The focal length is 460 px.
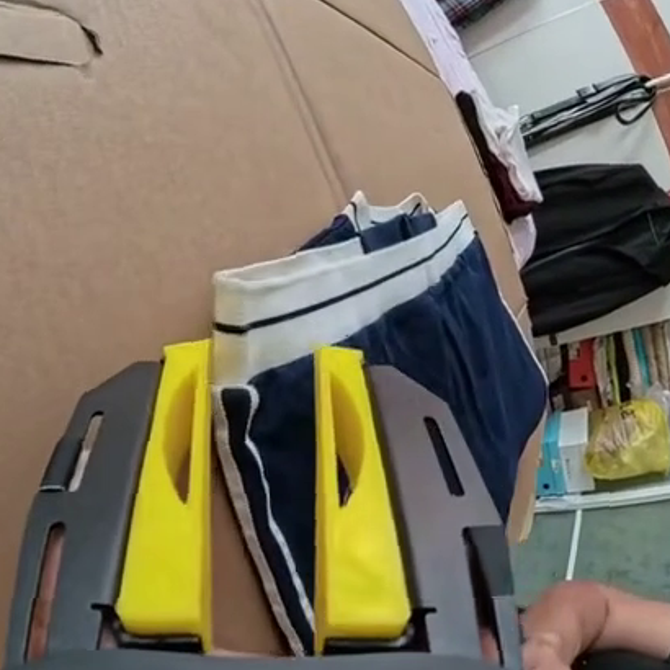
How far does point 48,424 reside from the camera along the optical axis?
152mm

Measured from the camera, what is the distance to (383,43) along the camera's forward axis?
0.692 meters

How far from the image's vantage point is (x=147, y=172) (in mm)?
223

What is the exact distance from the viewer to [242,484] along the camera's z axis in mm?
215

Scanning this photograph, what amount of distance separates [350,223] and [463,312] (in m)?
0.218

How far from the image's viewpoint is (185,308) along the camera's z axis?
0.225 m

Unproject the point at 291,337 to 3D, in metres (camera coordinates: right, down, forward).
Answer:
(-0.025, 0.001, 0.264)

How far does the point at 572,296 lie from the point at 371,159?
6.776ft

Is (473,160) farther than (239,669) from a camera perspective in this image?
Yes

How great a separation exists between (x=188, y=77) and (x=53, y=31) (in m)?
0.100

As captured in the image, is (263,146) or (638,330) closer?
(263,146)

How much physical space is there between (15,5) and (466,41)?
2.672m

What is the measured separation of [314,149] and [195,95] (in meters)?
0.134

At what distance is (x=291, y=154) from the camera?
1.147 ft

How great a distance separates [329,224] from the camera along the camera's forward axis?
0.370 meters

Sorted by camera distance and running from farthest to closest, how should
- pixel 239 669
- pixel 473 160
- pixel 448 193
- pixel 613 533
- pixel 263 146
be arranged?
pixel 613 533 > pixel 473 160 > pixel 448 193 > pixel 263 146 > pixel 239 669

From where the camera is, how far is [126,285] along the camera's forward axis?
198 millimetres

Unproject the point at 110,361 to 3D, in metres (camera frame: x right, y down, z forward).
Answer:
(-0.097, 0.011, 0.182)

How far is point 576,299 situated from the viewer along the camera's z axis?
2186 mm

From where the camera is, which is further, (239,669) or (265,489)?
(265,489)

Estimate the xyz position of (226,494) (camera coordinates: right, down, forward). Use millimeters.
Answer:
(-53, 80, 217)

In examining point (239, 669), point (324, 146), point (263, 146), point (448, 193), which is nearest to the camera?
point (239, 669)

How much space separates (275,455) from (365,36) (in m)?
0.648
